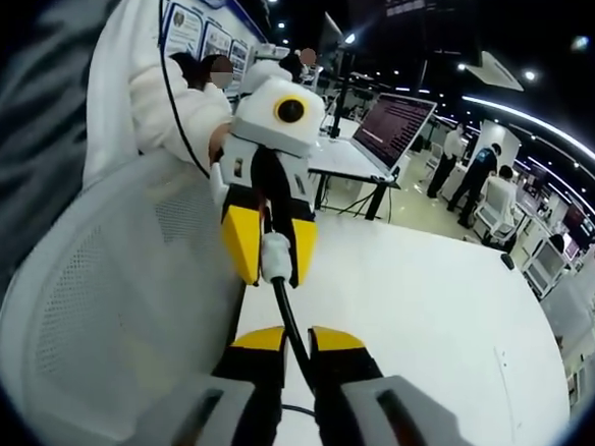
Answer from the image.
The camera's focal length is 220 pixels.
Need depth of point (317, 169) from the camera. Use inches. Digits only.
19.1
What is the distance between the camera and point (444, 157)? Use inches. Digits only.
116.0
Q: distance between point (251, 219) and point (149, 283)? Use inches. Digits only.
6.1
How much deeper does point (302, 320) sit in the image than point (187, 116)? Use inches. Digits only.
3.5
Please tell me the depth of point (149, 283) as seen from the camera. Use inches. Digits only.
7.3
